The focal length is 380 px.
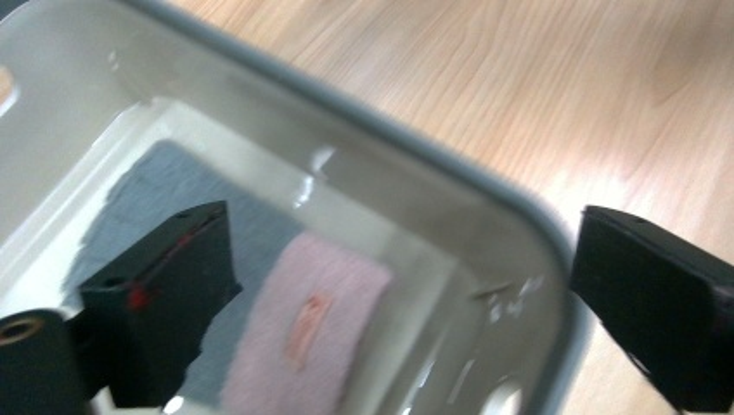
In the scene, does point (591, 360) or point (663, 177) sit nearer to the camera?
point (591, 360)

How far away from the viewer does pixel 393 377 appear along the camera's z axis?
0.187 m

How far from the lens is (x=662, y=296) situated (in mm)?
69

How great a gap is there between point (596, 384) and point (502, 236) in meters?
0.100

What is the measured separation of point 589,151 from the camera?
8.84 inches

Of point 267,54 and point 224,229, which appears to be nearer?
point 224,229

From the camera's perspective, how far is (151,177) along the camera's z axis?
194 mm

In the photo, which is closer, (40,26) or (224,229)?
(224,229)

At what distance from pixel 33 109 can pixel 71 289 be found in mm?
94

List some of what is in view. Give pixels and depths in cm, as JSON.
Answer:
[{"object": "grey cloth", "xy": [163, 189], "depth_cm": 19.4}]

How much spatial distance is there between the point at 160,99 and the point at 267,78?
12.6cm

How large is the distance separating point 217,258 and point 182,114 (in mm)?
184

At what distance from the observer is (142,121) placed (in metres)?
0.232

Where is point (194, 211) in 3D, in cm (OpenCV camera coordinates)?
(-4.1, 0.1, 8.8)

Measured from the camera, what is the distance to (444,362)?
18.8 centimetres

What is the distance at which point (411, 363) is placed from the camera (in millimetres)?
189

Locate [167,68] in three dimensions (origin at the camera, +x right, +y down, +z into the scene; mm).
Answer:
(-110, -77, 205)

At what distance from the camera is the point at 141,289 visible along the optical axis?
2.41 inches
